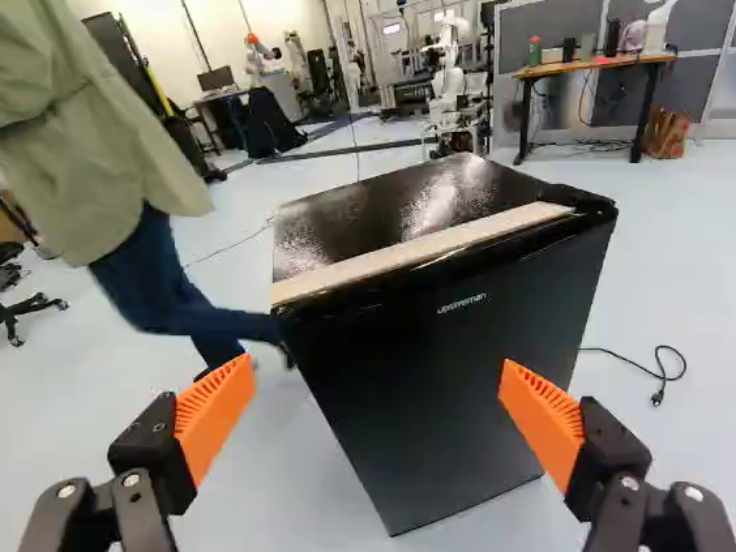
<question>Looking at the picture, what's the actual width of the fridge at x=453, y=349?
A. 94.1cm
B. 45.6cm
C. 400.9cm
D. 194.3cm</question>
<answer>B.</answer>
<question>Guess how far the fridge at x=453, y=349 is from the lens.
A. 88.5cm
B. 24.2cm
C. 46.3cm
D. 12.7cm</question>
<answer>C.</answer>
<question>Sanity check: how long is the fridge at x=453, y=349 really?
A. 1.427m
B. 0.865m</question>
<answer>B.</answer>
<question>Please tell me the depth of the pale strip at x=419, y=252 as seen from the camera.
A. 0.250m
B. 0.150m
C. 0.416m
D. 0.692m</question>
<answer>C.</answer>
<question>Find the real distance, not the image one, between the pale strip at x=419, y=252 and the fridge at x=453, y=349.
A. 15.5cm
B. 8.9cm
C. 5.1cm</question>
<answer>A.</answer>
